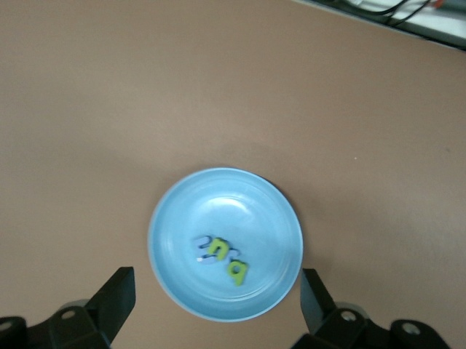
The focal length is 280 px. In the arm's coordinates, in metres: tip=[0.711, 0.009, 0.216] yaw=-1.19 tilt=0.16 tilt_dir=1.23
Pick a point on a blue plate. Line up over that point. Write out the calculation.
Blue plate: at (226, 238)
Spot straight below the gripper: (247, 226)
Error right in the picture ≈ -0.029 m
Error up in the picture ≈ -0.015 m
Picture right, in the arm's axes = (cos(yaw), sin(yaw)) = (cos(-1.19), sin(-1.19)) = (0.372, -0.928)
Picture up, in the arm's axes = (-sin(yaw), cos(yaw)) = (0.928, 0.372)
Move = error right × picture right + error up × picture up = -0.029 × (0.372, -0.928) + (-0.015) × (0.928, 0.372) = (-0.025, 0.021) m
Target = tip + move = (0.711, 0.009) + (-0.025, 0.021) = (0.686, 0.030) m
Distance to move = √((-0.025)² + 0.021²) = 0.033 m
Lined up to begin with (within 0.02 m)? 0.033 ≥ 0.02, so no
